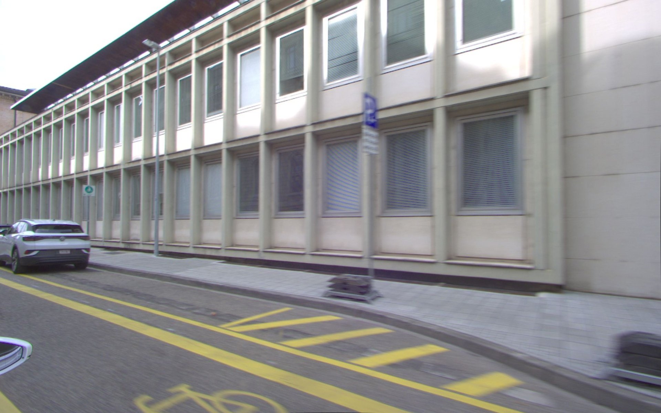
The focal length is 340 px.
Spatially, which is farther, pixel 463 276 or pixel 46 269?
pixel 46 269

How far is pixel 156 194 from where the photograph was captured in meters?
15.7

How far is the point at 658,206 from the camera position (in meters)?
6.12

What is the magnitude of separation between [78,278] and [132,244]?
22.8 feet

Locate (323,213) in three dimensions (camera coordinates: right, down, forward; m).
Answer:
(-0.21, 0.01, 10.10)

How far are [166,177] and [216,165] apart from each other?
2.92 m

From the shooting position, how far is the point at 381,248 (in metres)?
9.00

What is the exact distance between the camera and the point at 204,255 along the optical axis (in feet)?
43.2

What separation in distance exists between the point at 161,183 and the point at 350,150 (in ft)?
34.6

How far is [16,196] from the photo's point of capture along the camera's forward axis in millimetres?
27981

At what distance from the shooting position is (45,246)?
10160 millimetres

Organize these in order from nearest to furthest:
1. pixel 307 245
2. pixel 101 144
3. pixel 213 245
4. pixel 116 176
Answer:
pixel 307 245 < pixel 213 245 < pixel 116 176 < pixel 101 144

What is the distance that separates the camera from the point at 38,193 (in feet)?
80.7

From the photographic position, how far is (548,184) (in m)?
6.64

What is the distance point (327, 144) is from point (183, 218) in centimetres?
768

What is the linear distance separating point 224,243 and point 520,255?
366 inches

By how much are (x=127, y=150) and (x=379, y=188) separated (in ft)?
45.8

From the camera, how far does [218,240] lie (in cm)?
1289

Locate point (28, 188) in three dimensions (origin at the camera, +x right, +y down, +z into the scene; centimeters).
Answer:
(-2295, -181, 2566)

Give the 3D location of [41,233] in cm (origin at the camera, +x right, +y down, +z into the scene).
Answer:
(-857, 60, 1000)

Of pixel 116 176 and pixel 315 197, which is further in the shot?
pixel 116 176

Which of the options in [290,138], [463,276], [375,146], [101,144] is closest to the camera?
[375,146]

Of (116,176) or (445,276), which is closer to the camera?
(445,276)
